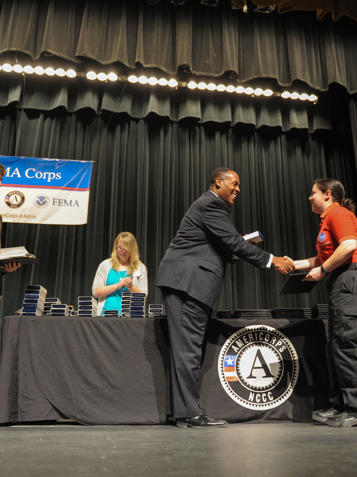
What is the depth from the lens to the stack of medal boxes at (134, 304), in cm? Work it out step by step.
Edges: (133, 292), (133, 316)
Physical span parallel to the image plane ≈ 16.8 cm
Apparent span = 316 - 292 = 24 px
Focal length ≈ 450 px
Distance = focal length * physical span / apparent span = 450 * 16.8 / 24 = 315.0 cm
